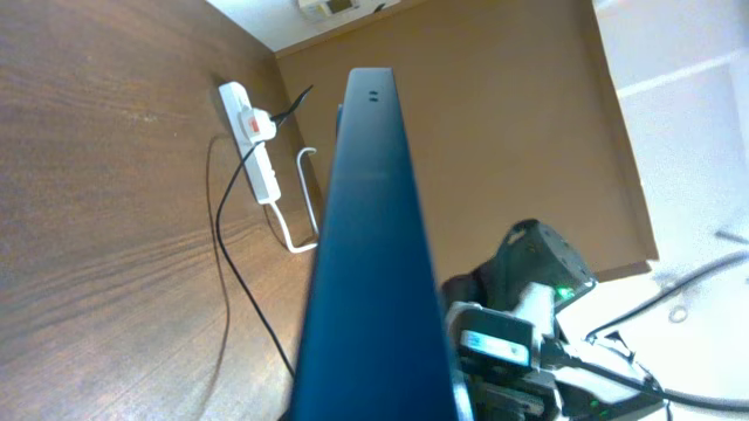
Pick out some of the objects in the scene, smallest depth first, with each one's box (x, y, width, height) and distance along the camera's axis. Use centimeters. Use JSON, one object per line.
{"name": "white power strip", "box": [219, 82, 62, 123], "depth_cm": 62.0}
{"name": "brown board", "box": [279, 0, 379, 279], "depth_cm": 98.7}

